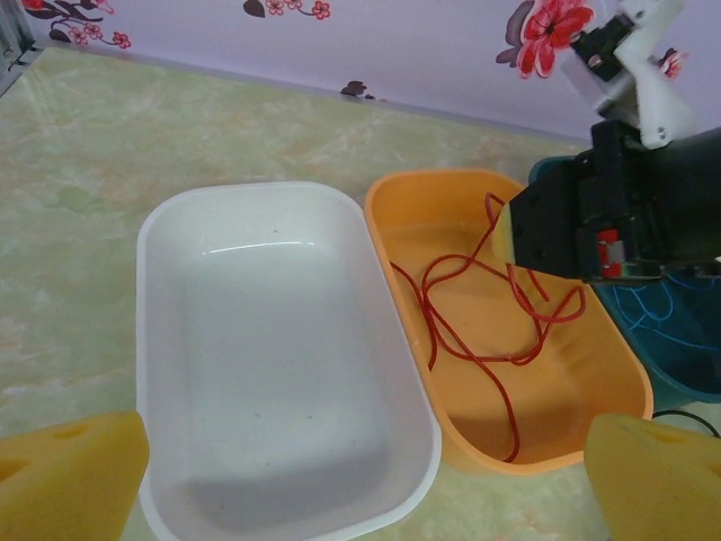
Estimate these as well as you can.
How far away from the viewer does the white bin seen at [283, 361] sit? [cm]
32.8

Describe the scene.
Three plastic bins sit side by side on a marbled surface, with a floral-patterned backdrop behind them. One bin is empty, while the other two hold cords. A robotic arm reaches in from the right, and two gripper fingers show at the bottom corners.

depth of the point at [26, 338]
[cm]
30.7

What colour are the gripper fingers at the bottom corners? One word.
Yellow

